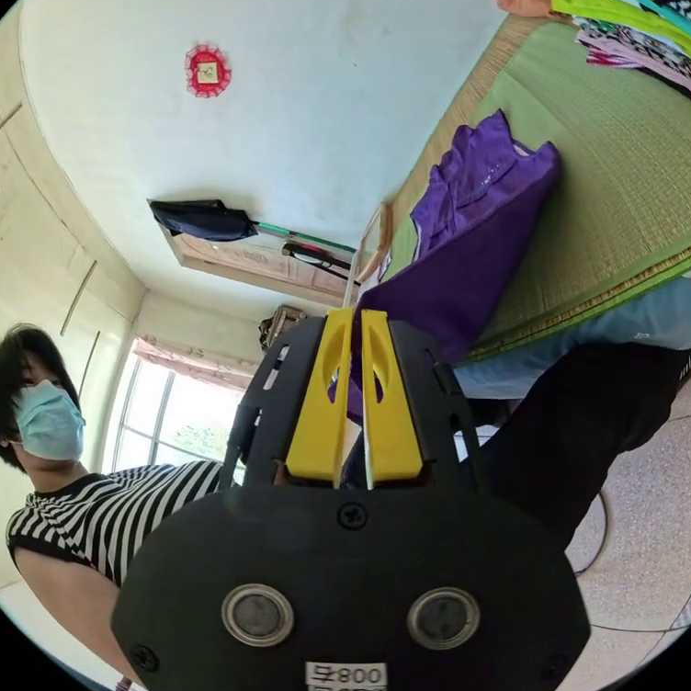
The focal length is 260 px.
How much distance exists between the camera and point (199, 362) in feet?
10.023

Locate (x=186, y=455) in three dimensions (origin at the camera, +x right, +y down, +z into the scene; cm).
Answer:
(-215.0, 153.9, 299.8)

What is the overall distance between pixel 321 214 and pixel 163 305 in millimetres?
3076

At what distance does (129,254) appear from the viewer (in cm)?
229.1

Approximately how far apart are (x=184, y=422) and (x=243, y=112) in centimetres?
357.5

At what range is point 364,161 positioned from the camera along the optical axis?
3.362 feet

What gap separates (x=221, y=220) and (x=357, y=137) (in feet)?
3.365

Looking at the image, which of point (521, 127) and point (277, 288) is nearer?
point (521, 127)

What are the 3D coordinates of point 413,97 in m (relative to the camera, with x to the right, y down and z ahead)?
(0.263, -0.951, 0.677)

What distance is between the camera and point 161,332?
3.102 m

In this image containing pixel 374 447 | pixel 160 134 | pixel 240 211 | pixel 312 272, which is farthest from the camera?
pixel 312 272

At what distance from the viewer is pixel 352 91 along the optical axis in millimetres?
694

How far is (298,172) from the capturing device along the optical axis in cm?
114.0

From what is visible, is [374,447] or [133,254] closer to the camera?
[374,447]

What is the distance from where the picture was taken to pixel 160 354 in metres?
3.012

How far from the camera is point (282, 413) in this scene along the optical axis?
7.4 cm

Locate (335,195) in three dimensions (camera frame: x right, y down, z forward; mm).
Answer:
(-59, -823, 1263)

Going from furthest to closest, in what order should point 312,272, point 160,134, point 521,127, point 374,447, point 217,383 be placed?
1. point 217,383
2. point 312,272
3. point 160,134
4. point 521,127
5. point 374,447

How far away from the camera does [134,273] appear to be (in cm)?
275.4

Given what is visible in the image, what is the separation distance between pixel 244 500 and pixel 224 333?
3605mm

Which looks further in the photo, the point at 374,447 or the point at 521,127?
the point at 521,127

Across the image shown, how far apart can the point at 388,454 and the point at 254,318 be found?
3.463 meters
